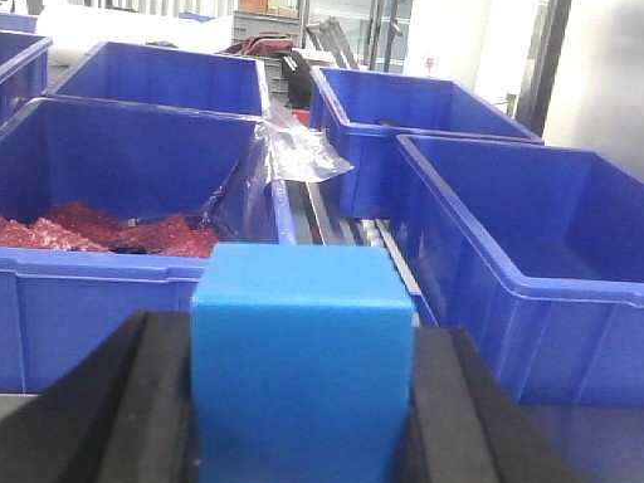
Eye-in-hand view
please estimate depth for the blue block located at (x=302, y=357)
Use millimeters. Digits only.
92
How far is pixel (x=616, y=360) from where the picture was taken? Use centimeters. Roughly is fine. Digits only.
66
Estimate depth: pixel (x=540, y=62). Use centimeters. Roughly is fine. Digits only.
121
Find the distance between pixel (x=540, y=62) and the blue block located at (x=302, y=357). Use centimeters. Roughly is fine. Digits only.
124
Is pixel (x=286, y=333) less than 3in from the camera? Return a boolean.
False
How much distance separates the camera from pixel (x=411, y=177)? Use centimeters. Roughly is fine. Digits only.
96
